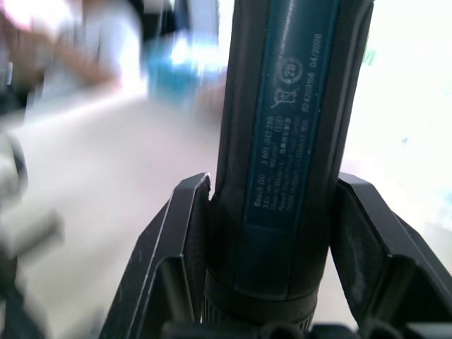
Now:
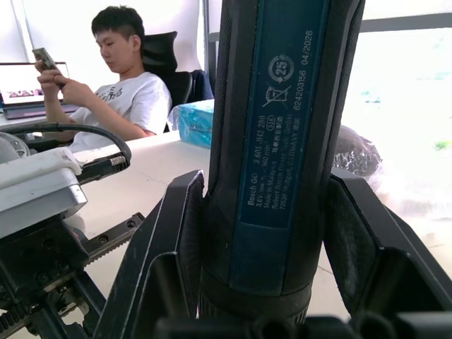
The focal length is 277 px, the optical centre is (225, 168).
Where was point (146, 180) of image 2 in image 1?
[112, 141]
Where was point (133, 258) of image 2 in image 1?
on the gripper
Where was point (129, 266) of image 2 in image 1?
on the gripper
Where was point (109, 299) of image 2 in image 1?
on the gripper
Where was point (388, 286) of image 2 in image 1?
on the gripper
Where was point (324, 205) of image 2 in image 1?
on the gripper
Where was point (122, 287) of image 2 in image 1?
on the gripper
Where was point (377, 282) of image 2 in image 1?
on the gripper
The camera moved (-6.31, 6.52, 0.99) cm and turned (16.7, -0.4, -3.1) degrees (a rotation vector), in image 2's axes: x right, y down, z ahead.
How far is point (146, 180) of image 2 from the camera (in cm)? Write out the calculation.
In image 1: (112, 141)
Lens distortion: small
Corrected for the turn = (112, 141) rotated by (-16.7, 0.4, 3.1) degrees = (112, 216)
Parallax in y = 216 - 180 = 36 px
Pixels from centre = 216 - 168 = 48 px
Depth = (focal length · move down - pixels from centre · move ahead) / parallax = (277 · 6.52 - 48 · 0.99) / 36 = (1806.04 - 47.52) / 36 = 1758.52 / 36 = 48.8 cm
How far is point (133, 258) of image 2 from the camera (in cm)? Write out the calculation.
In image 1: it moves with the camera, so can't triangulate
Estimated depth ≈ 5.9 cm
